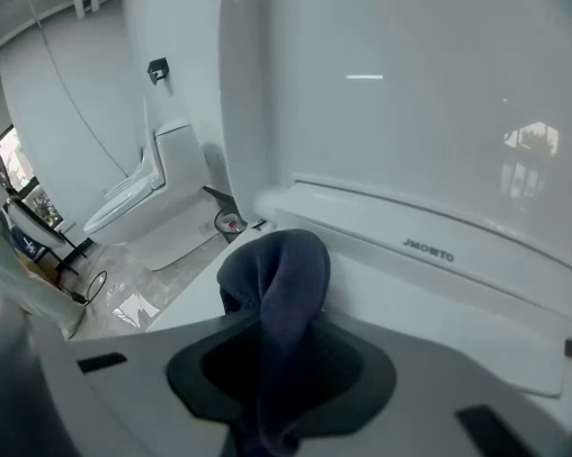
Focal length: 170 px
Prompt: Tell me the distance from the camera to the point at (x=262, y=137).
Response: ~169 mm

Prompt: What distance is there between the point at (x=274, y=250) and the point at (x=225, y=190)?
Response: ~1115 mm

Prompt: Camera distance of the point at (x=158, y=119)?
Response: ~1269 mm

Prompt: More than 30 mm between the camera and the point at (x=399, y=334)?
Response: Yes

